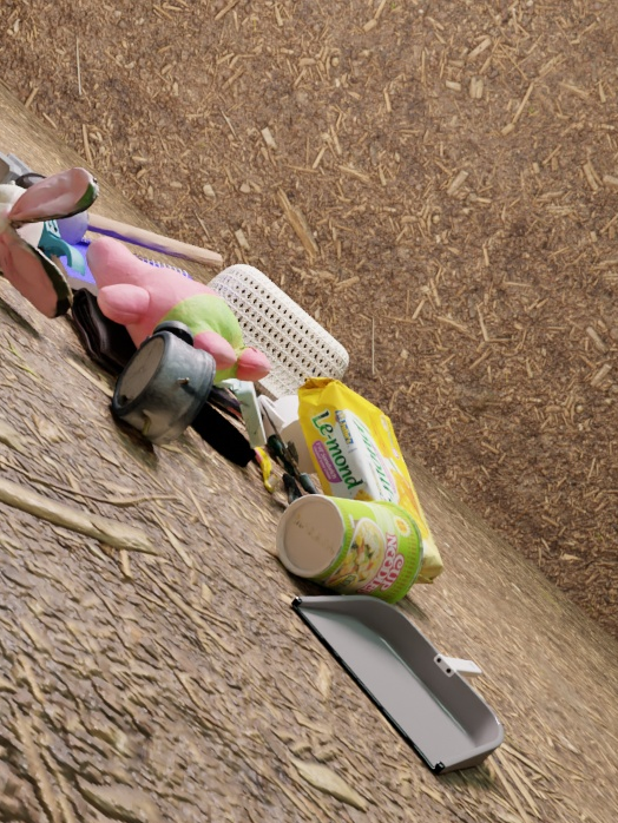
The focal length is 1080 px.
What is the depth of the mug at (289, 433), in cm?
134.5
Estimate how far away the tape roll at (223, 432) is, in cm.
113.7
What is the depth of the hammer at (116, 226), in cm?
136.2
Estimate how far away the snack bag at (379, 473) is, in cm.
122.3
